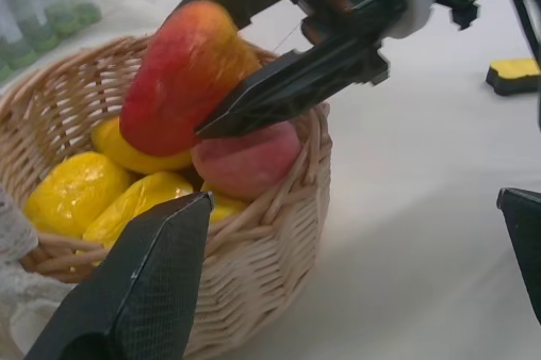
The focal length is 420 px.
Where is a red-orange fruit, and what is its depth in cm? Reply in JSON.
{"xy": [184, 79], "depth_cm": 16.6}
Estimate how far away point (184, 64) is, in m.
0.164
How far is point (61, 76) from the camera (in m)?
0.272
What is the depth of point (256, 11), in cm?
20.0
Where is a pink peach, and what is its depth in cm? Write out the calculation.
Position in the image: (253, 157)
Opposite edges: (201, 175), (299, 154)
Size in the image = sqrt((299 - 201)^2 + (175 - 154)^2) = 100 px
True size: about 5.1 cm
Distance from the camera = focal length * true size / size in the image = 420 * 5.1 / 100 = 21.4 cm
